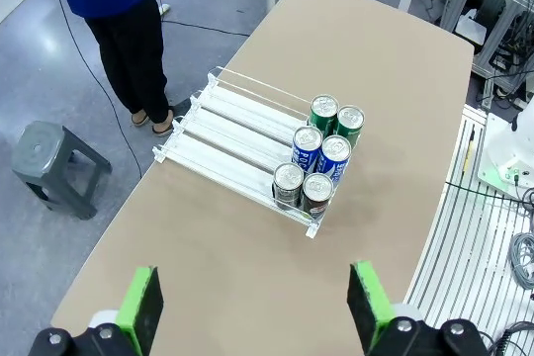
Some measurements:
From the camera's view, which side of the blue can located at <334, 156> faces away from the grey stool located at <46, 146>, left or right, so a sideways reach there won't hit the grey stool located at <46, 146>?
Right
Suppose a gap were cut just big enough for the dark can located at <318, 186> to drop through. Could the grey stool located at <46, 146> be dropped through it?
No
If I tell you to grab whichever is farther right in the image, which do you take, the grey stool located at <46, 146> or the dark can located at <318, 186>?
The dark can
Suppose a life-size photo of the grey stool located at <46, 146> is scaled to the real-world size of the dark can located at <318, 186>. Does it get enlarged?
No
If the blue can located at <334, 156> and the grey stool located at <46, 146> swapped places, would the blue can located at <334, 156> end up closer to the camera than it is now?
No
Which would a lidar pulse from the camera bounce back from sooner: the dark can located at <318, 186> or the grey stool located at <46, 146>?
The dark can
